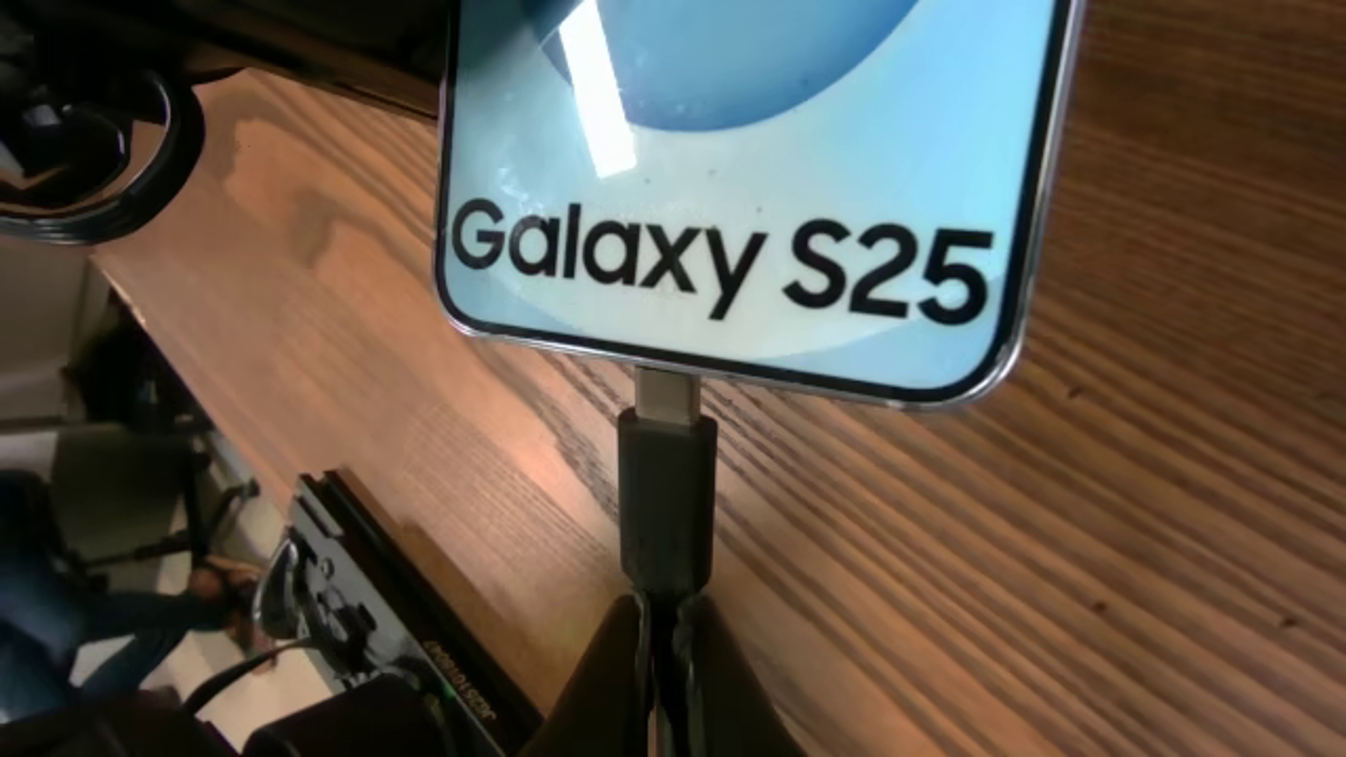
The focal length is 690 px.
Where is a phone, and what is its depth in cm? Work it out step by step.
Location: (745, 171)
Edge pixels: (440, 202), (1044, 202)
Apparent size = 1044 - 440 = 604 px
True size ~ 6.8 cm
Depth = focal length * true size / apparent size = 690 * 6.8 / 604 = 7.8 cm
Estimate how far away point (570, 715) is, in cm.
6.1
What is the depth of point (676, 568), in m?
0.090
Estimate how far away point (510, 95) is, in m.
0.082
